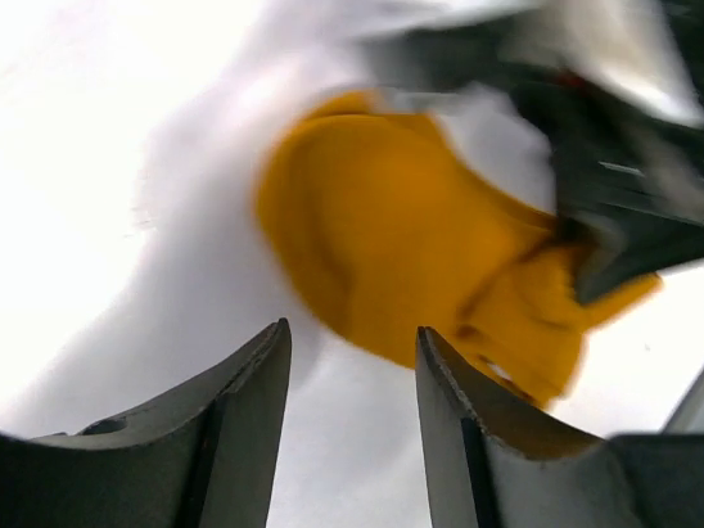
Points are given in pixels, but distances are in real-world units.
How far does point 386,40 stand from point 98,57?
0.391ft

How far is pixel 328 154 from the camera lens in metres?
0.191

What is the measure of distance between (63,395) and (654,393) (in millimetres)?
282

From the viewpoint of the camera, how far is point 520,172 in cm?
22.4

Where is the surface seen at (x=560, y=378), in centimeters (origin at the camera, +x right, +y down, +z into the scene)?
(8.3, 4.5, 19.4)

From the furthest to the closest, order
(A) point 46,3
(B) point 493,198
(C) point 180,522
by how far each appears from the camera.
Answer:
1. (B) point 493,198
2. (A) point 46,3
3. (C) point 180,522

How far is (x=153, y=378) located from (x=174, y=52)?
0.113 m

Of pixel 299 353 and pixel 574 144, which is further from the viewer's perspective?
pixel 299 353

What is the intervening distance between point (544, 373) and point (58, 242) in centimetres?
18.0

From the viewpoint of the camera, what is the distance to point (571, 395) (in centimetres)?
24.7

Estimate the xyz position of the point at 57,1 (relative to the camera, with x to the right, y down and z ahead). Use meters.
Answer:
(-0.092, -0.082, 0.161)

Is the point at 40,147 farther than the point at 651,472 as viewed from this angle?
Yes

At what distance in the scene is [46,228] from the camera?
0.543 feet

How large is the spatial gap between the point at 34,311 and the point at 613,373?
26.0 centimetres

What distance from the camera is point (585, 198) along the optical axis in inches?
4.73

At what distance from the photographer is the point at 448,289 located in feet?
0.690

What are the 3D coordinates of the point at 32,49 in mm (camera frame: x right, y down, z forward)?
(-99, -66, 160)

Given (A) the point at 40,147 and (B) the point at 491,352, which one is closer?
(A) the point at 40,147

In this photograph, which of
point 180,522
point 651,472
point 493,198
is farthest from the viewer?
point 493,198

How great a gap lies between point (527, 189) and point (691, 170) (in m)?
0.122

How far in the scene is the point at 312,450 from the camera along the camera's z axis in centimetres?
20.4

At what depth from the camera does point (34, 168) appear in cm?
16.3

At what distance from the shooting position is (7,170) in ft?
0.527
